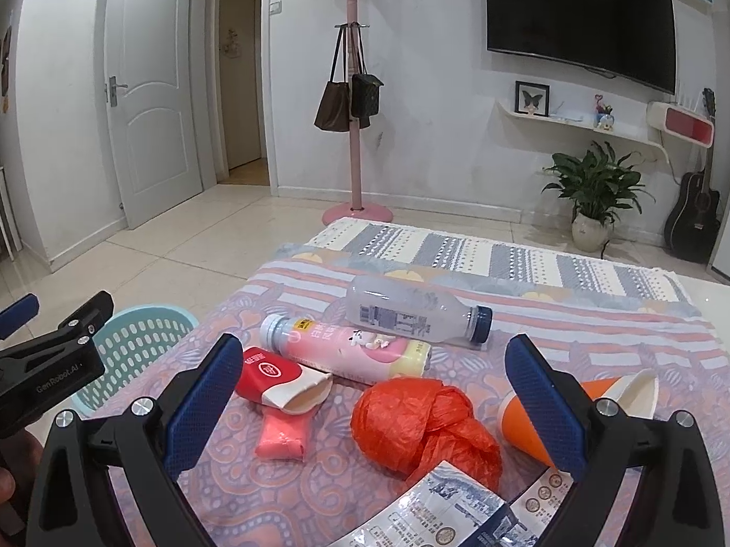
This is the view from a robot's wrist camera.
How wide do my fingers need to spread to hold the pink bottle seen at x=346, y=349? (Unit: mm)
47 millimeters
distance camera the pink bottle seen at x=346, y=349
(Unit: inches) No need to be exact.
11 inches
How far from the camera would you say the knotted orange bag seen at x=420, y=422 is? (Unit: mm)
200 millimeters
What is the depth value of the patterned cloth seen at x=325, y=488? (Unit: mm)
197 millimeters
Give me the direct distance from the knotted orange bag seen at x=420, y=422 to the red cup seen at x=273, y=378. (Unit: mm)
121 millimeters
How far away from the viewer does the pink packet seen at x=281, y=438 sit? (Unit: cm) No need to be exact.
21 centimeters
